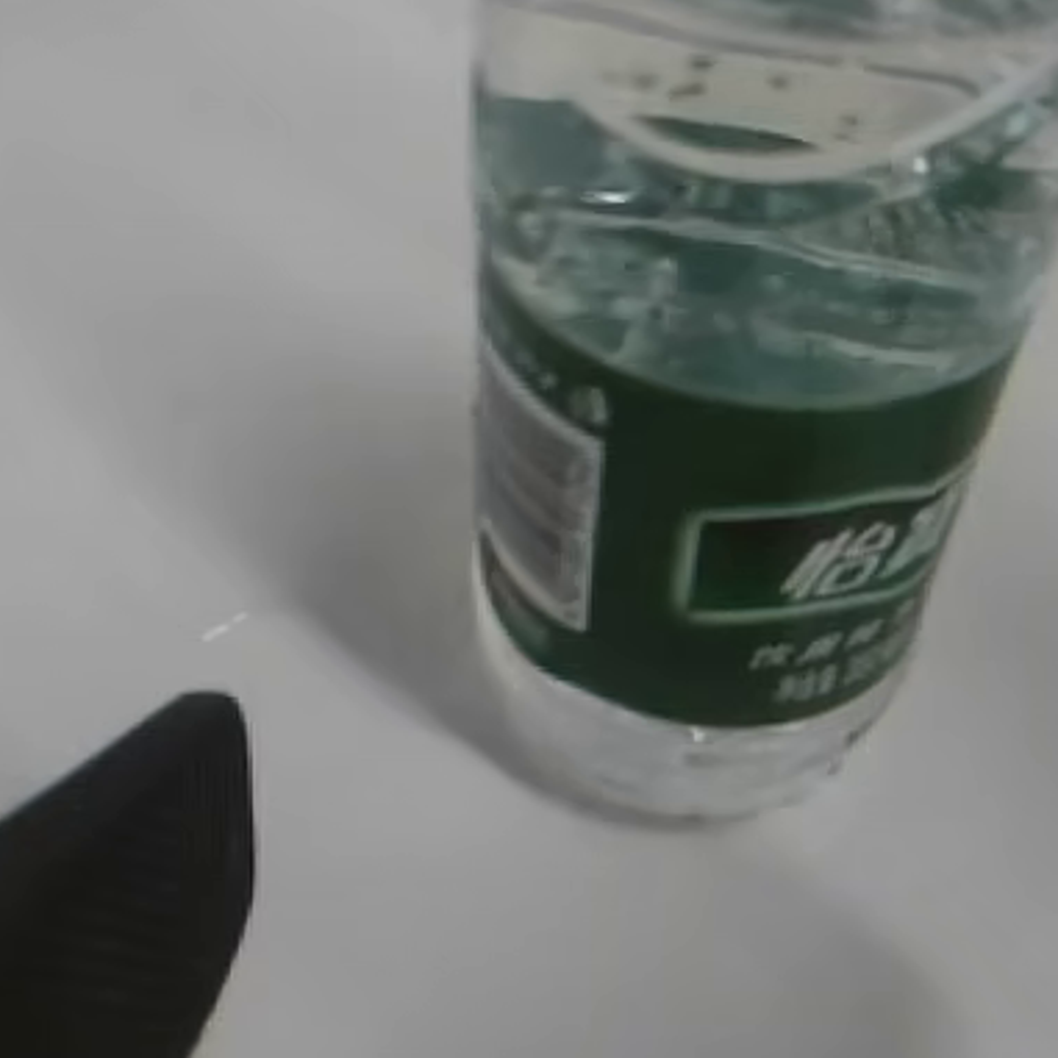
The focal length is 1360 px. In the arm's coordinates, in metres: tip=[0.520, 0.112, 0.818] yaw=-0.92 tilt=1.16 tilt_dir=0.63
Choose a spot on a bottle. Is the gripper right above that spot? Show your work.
Bottle: pixel (770, 340)
Where the gripper would land: (702, 1028)
Offset right in the picture ~ 0.001 m
Offset up in the picture ~ 0.029 m
Picture right, in the arm's axes = (cos(yaw), sin(yaw)) = (cos(-0.92), sin(-0.92)) = (0.606, -0.796)
Picture up, in the arm's axes = (-sin(yaw), cos(yaw)) = (0.796, 0.606)
Move = offset right * picture right + offset up * picture up = 0.001 * (0.606, -0.796) + 0.029 * (0.796, 0.606) = (0.024, 0.017) m
New position = tip + move = (0.520, 0.112) + (0.024, 0.017) = (0.544, 0.129) m
Distance to move = sqrt(0.024**2 + 0.017**2) = 0.029 m
Lined up (within 0.02 m)? 0.029 >= 0.02, so no
